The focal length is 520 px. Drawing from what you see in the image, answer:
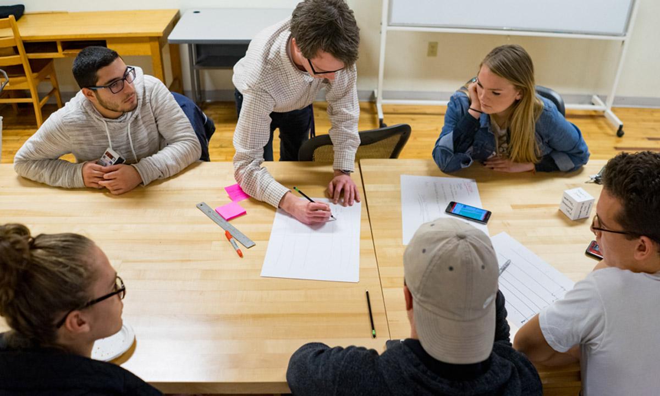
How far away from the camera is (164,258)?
148 cm

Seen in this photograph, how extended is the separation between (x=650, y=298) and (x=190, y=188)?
4.51 feet

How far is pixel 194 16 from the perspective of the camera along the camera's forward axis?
3.72m

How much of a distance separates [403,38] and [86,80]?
2812 mm

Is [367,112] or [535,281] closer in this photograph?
[535,281]

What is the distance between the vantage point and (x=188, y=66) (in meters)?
4.09

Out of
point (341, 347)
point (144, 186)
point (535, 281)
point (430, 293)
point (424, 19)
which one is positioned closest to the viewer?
point (430, 293)

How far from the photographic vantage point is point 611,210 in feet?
4.03

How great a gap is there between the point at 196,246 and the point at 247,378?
0.50 m

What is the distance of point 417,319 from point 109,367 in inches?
24.3

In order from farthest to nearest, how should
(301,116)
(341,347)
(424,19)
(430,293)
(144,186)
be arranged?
1. (424,19)
2. (301,116)
3. (144,186)
4. (341,347)
5. (430,293)

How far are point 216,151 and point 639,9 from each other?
10.7 ft

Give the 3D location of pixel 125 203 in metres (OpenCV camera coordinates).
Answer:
(-0.67, 0.02, 1.71)

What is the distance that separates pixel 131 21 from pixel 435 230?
11.1 ft

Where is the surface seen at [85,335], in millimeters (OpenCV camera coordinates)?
(-497, 280, 1057)

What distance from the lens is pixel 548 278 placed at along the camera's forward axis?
4.73 ft

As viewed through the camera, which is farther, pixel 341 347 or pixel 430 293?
pixel 341 347

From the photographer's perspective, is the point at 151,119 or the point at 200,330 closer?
the point at 200,330

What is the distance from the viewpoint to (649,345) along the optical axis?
1083mm

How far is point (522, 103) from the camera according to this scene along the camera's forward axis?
1.85 metres

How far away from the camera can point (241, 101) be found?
2.35 m

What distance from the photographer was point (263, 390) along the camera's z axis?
3.81ft

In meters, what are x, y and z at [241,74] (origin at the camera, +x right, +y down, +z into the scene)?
(-0.34, -0.47, 1.97)
